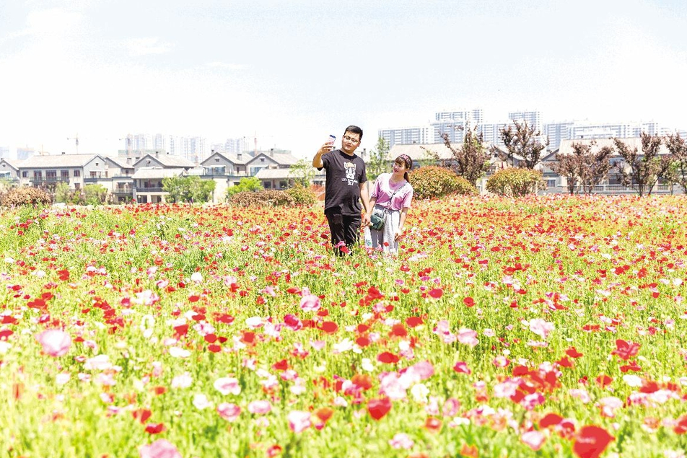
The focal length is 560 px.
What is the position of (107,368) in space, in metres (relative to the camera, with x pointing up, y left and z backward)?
(-0.67, 1.13, -2.69)

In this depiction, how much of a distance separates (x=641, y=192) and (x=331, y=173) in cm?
3630

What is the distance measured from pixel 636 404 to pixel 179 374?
2231 mm

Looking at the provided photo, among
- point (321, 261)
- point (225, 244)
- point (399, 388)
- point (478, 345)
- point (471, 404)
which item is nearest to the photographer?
point (399, 388)

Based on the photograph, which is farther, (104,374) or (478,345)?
(478,345)

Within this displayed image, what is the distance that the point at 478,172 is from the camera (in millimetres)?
35514

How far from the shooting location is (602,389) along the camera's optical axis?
318cm

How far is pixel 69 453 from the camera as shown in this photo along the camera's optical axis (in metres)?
2.03

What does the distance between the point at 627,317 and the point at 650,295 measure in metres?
0.97

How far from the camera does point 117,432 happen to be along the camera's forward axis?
225 centimetres

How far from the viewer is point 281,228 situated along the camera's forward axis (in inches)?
426

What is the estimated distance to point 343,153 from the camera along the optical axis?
261 inches

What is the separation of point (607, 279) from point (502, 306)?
2.11m

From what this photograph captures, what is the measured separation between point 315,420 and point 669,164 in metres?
49.3

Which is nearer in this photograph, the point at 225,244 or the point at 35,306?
the point at 35,306

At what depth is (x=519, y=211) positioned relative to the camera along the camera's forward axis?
1644cm

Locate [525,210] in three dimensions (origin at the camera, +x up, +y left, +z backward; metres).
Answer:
(0.54, -5.41, -16.71)

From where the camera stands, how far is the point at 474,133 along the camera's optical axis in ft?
140

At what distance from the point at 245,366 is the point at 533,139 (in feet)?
142

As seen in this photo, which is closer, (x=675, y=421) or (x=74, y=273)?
(x=675, y=421)

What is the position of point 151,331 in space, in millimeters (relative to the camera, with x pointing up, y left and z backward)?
(-551, 1034, -3024)

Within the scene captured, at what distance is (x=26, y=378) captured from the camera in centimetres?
258

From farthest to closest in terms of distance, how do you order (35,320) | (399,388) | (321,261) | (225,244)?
(225,244)
(321,261)
(35,320)
(399,388)
